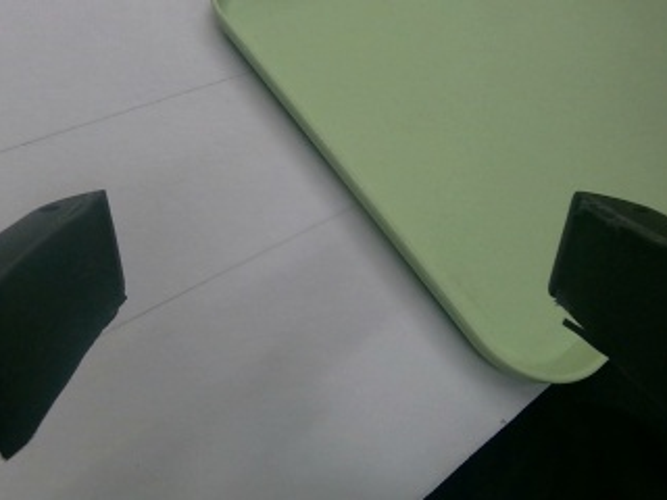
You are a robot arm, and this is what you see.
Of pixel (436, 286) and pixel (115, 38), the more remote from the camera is pixel (115, 38).
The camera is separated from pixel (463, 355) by 19 centimetres.
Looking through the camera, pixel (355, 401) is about 17 centimetres away.
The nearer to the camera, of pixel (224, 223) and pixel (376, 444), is pixel (376, 444).
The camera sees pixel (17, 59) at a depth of 20 centimetres.
